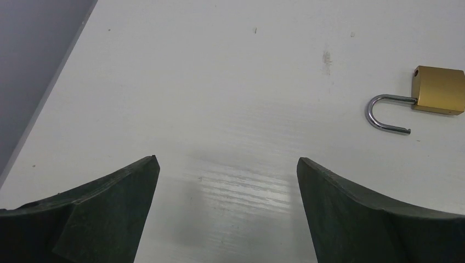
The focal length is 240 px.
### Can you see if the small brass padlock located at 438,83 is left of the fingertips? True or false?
False.

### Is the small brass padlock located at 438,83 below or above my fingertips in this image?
Above.

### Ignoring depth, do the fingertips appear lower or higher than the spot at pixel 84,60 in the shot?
Lower.

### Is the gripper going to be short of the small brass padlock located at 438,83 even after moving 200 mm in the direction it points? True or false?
False.

